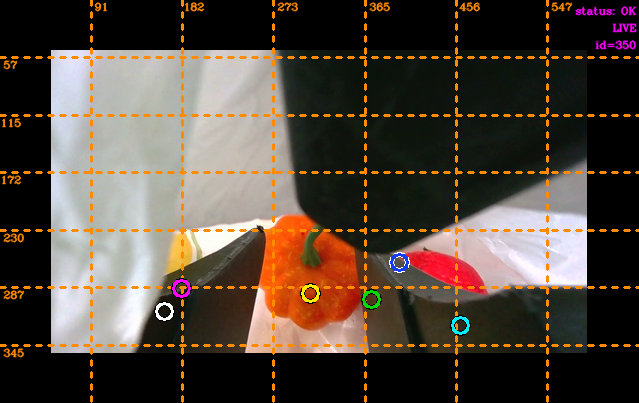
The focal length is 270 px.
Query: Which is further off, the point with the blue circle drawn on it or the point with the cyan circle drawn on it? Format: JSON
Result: {"result": "point with the blue circle drawn on it"}
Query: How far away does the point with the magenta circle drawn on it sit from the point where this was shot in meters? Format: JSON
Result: {"result_m": 0.069}
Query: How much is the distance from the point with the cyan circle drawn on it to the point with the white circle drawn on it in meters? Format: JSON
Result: {"result_m": 0.057}
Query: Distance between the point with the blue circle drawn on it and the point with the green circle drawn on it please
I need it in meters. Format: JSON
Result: {"result_m": 0.018}
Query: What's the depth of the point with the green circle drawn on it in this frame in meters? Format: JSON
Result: {"result_m": 0.102}
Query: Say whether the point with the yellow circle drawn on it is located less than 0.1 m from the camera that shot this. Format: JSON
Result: {"result": false}
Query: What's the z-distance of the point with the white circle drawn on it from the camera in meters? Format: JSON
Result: {"result_m": 0.057}
